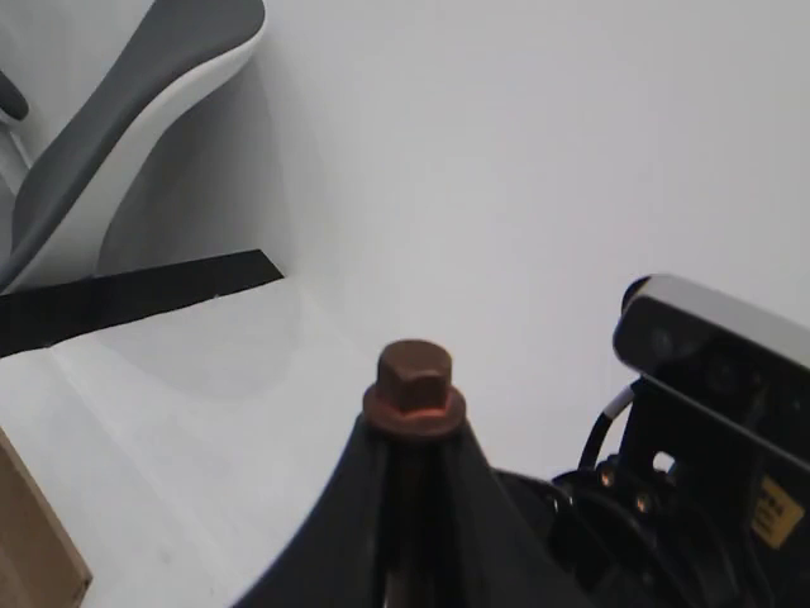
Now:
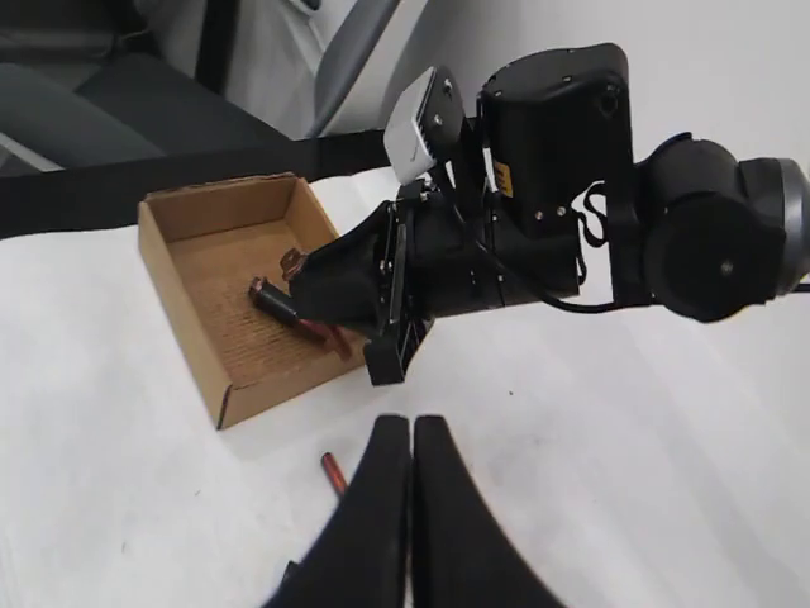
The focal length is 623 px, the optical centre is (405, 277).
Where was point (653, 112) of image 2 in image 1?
[406, 255]
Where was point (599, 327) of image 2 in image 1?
hidden
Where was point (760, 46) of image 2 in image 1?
[500, 199]
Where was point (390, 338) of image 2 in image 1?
moved
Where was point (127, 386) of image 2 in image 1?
out of view
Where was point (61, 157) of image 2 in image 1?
out of view
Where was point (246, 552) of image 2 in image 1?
out of view
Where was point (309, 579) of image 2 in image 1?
on the gripper
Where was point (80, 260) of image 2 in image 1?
out of view
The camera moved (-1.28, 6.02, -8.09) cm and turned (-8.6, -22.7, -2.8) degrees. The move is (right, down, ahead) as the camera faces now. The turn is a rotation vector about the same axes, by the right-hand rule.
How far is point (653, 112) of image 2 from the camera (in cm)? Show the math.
Same point in image 1: (406, 255)
Lens distortion: small
Corrected for the turn = (406, 255) rotated by (8.6, 22.7, 2.8) degrees = (673, 159)
Shift in y = 159 − 112 = 47 px
Pixels from centre = 159 − 277 = -118 px
Depth = (focal length × move down − pixels from centre × move ahead) / shift = (623 × 6.02 − (-118) × (-8.09)) / 47 = (3750.46 − 954.62) / 47 = 2795.84 / 47 = 59.5 cm
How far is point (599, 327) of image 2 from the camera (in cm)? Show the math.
Same point in image 1: hidden, so can't triangulate
Depth by eye ≈ 61.2 cm
